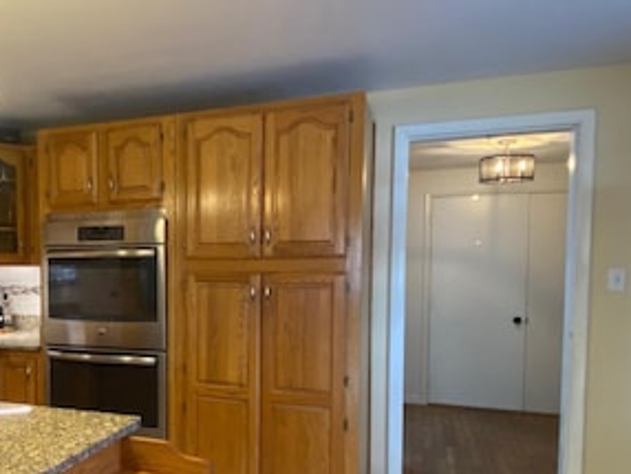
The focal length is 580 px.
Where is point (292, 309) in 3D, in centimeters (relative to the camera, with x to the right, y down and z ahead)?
(-13, 34, 267)

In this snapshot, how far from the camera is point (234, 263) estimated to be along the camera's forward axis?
2.71 m

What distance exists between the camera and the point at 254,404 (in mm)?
2665

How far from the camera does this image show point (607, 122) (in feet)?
10.3

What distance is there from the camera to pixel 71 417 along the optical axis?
143 centimetres

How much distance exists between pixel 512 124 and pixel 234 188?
4.63ft

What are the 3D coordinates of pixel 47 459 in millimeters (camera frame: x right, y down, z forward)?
(-572, 478, 1097)

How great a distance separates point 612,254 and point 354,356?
1331 mm

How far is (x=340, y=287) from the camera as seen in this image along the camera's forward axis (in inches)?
104

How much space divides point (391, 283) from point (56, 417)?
82.4 inches

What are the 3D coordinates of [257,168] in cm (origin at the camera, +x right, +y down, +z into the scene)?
(-30, -30, 271)

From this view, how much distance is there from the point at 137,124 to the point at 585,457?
2698 millimetres

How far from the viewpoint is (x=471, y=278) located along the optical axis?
5.66m

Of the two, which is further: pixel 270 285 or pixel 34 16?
pixel 270 285

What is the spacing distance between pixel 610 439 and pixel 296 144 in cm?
203

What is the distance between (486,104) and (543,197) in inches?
104

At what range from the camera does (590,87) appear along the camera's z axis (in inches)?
124

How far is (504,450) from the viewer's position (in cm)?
439

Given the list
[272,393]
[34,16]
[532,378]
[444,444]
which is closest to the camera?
[34,16]

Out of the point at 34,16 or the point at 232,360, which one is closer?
the point at 34,16

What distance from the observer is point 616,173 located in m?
3.11

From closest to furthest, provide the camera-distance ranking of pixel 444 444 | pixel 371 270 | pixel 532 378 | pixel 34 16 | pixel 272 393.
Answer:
pixel 34 16
pixel 272 393
pixel 371 270
pixel 444 444
pixel 532 378

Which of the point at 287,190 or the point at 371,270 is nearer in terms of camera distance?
the point at 287,190
